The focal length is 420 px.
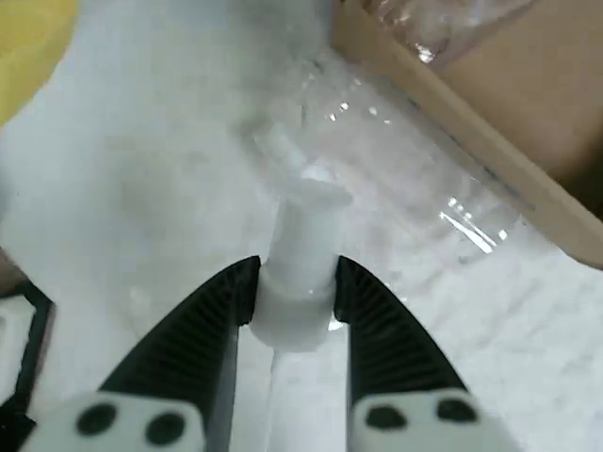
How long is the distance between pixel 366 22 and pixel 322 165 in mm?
69

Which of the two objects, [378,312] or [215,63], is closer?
[378,312]

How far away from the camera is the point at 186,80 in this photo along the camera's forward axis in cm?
20.4

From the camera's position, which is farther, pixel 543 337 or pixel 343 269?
pixel 543 337

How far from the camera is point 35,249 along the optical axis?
0.206 metres

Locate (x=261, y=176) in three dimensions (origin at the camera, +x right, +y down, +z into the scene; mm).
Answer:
(-24, -24, 207)

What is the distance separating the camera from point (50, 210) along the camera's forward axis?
205 millimetres

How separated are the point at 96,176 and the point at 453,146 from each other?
0.173m

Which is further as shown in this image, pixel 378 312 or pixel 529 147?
pixel 529 147

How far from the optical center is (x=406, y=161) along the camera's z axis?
212 millimetres

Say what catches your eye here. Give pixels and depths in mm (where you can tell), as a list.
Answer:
- brown cardboard box [556,104]: 208 mm
- clear plastic bottle [415,189]

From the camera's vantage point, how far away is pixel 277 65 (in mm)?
205

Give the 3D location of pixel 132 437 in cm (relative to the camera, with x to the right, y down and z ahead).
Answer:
(-2.9, 3.4, 6.9)

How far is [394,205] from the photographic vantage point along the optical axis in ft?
0.699

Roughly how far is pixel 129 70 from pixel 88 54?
20mm

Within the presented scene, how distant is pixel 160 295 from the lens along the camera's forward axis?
210 millimetres

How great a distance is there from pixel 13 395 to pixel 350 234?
189 millimetres

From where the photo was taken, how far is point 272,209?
0.685 feet
